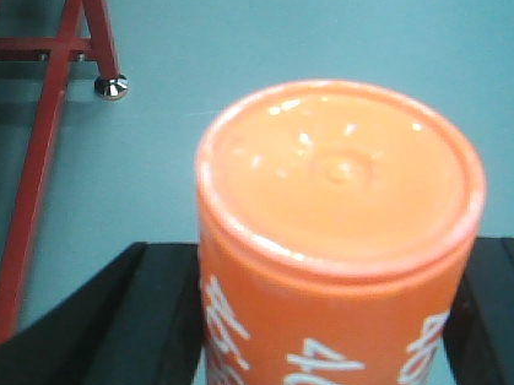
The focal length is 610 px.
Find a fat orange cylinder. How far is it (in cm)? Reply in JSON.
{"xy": [342, 191], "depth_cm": 10.4}
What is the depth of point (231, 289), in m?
0.10
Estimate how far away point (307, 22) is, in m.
1.70
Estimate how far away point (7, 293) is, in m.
1.00
